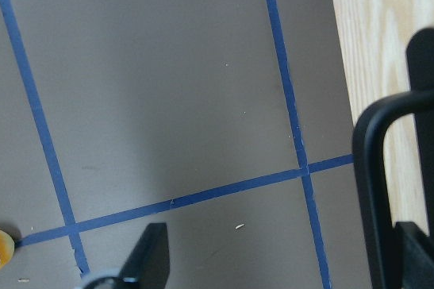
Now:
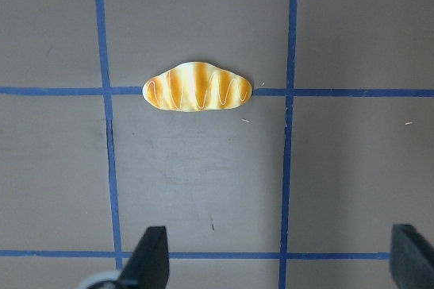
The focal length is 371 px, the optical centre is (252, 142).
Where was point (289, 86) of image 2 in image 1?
[69, 222]
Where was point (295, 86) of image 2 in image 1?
[77, 220]
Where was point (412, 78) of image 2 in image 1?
[226, 170]
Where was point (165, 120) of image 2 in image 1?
out of view
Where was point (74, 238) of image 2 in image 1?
out of view
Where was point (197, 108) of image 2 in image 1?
out of view
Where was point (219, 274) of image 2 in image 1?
out of view
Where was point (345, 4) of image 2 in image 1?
[109, 104]
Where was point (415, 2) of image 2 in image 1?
[198, 81]
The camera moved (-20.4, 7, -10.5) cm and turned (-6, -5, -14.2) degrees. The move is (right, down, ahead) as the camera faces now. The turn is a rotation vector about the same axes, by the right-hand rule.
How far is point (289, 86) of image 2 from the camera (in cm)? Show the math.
Same point in image 1: (69, 222)
Lens distortion: small
Corrected for the turn = (69, 222) rotated by (6, 5, 14.2) degrees = (101, 139)
Disparity in x = 101 - 289 = -188 px
Pixels from centre = 101 - 252 = -151 px
Depth = (focal length * move right - pixels from centre * move ahead) / disparity = (371 * (-20.4) - (-151) * (-10.5)) / (-188) = (-7568.4 - 1585.5) / (-188) = -9153.9 / (-188) = 48.7 cm
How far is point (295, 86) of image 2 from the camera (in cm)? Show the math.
Same point in image 1: (77, 220)
Lens distortion: small
Corrected for the turn = (77, 220) rotated by (6, 5, 14.2) degrees = (108, 139)
Disparity in x = 108 - 295 = -187 px
Pixels from centre = 108 - 252 = -144 px
Depth = (focal length * move right - pixels from centre * move ahead) / disparity = (371 * (-20.4) - (-144) * (-10.5)) / (-187) = (-7568.4 - 1512) / (-187) = -9080.4 / (-187) = 48.6 cm
